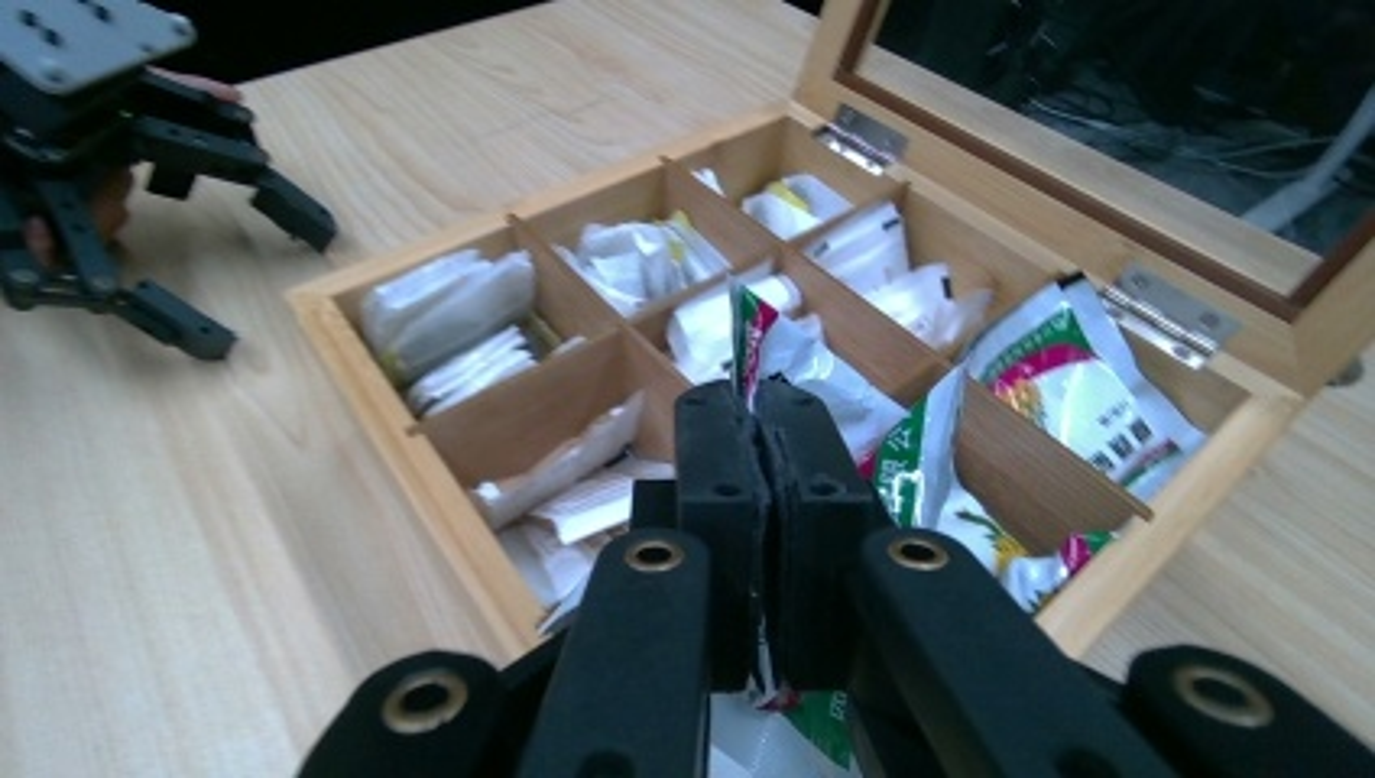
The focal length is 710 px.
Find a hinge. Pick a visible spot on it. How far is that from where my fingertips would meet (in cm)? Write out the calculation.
Where the fingertips would meet: at (741, 430), depth ≈ 11.2 cm
Hinge: at (1175, 322), depth ≈ 23.4 cm
Ahead = object depth - fingertip depth = 23.4 - 11.2 = 12.2 cm
Right of the fingertips ≈ 15.5 cm
Down from the fingertips ≈ -2.9 cm
Distance = √(ahead² + right² + down²) = √(12.2² + 15.5² + (-2.9)²) = 19.9 cm
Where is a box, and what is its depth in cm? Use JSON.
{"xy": [1243, 312], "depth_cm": 22.1}
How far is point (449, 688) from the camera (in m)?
0.057
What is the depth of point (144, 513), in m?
0.257
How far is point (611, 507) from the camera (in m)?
0.200
